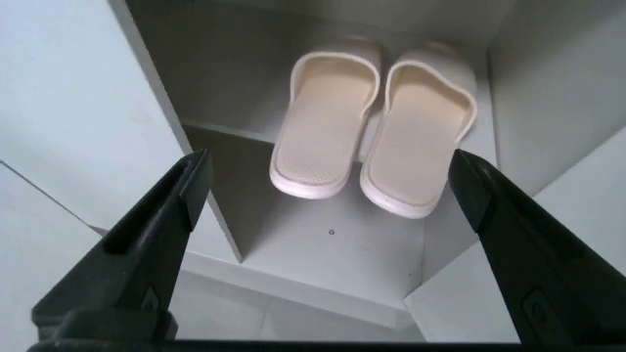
> From where this photo was taken, how far away is point (385,55)? In m, please. A rough figure will do. Use a full sentence.
The distance from the camera to point (385,55) is 0.38 m.
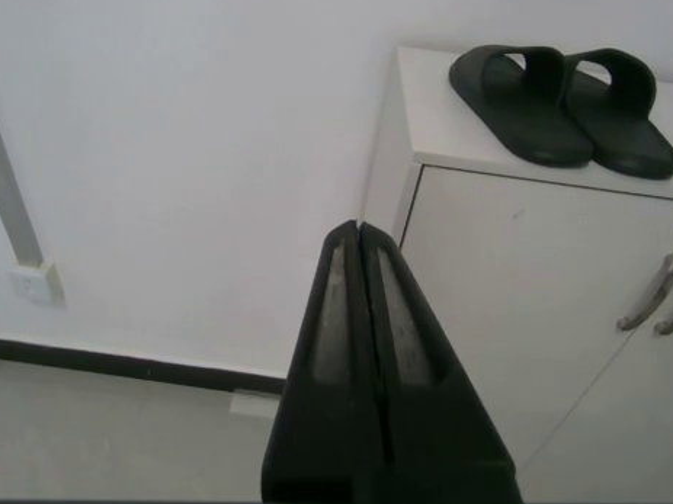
> From where this photo was taken, how far away is point (519,299)? In m, please. A rough figure will do. Use a full sentence.
The distance from the camera to point (519,299) is 0.47 m.
